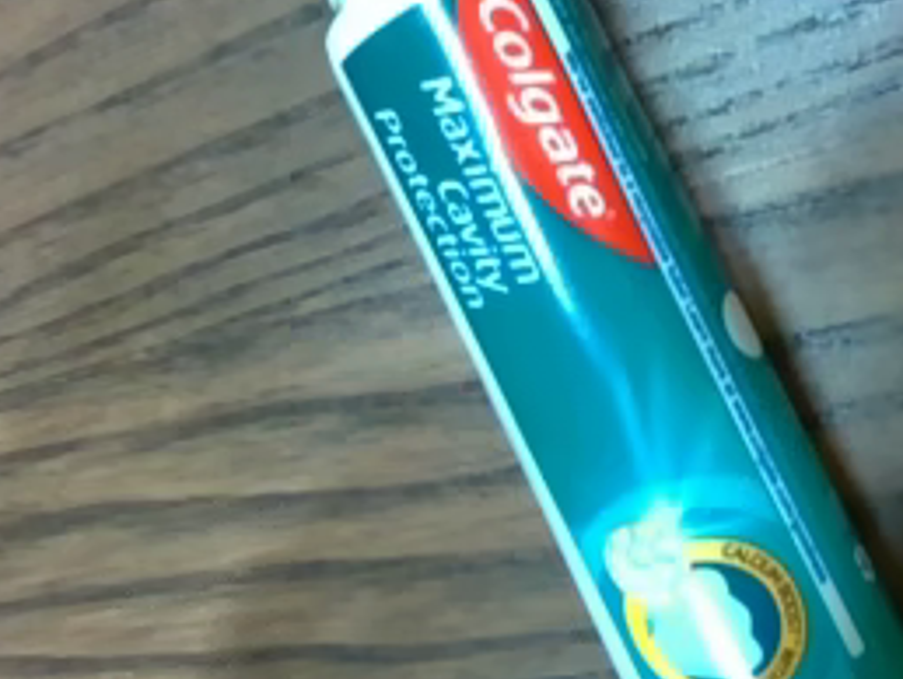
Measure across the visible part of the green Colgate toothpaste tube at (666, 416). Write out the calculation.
Physical span ≈ 2.1 cm
Endpoints: (534, 482), (767, 367)
Span in pixels = √((767 − 534)² + (482 − 367)²) = 260 px
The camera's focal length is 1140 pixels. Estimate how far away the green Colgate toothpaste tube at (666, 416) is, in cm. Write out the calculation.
Depth = focal length × physical span / span in pixels = 1140 × 2.1 / 260 = 9.2 cm
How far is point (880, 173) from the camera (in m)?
0.098
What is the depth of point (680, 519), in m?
0.091
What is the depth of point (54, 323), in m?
0.128
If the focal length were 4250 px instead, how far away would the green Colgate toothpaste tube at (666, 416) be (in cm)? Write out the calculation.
Depth = focal length × physical span / span in pixels = 4250 × 2.1 / 260 = 34.3 cm
